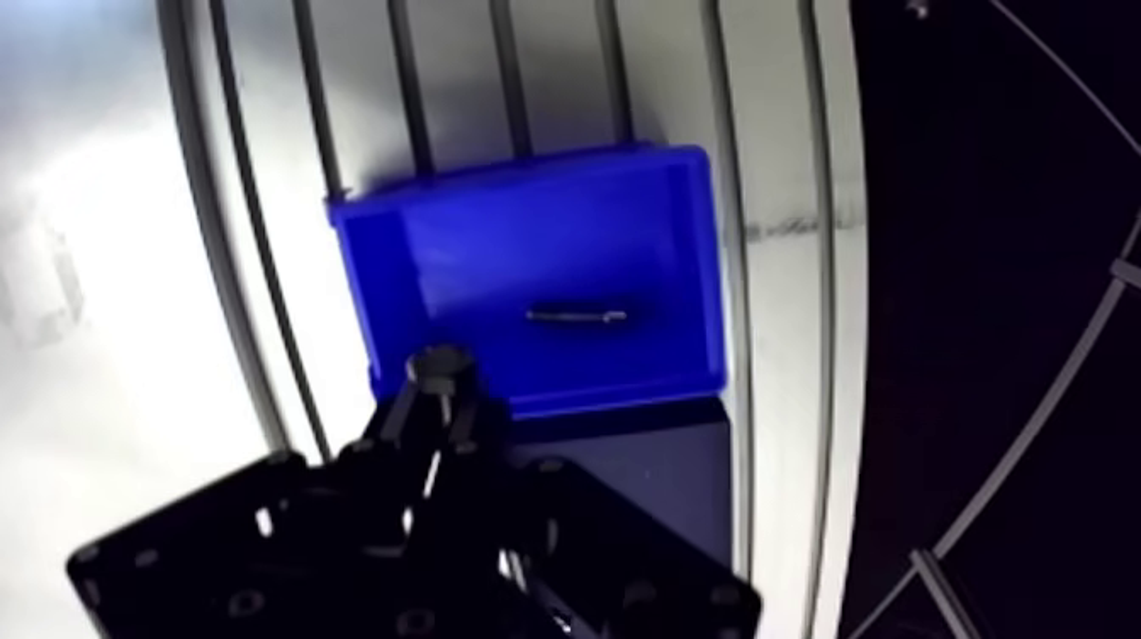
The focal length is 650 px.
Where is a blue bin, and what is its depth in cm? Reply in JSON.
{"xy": [505, 248], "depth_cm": 32.4}
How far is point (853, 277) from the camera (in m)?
0.328
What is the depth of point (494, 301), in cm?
33.5
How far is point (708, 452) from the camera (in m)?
0.337
